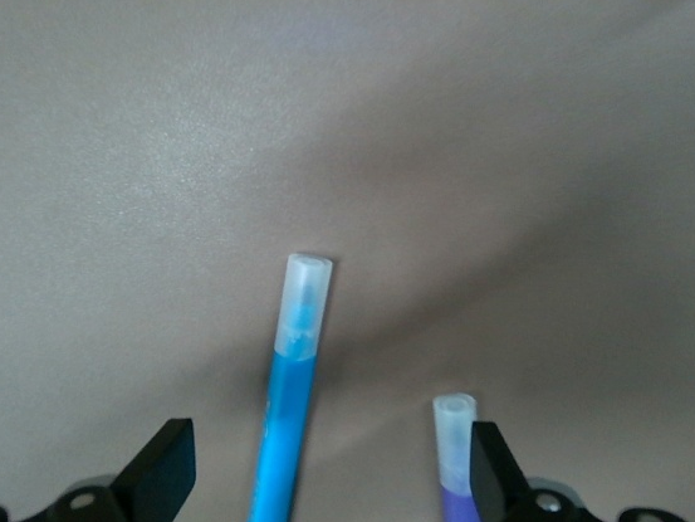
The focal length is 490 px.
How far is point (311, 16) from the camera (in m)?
0.159
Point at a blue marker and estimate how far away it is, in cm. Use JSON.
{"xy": [307, 281], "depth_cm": 17.0}
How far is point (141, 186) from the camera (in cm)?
17.1
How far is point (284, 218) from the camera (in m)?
0.173
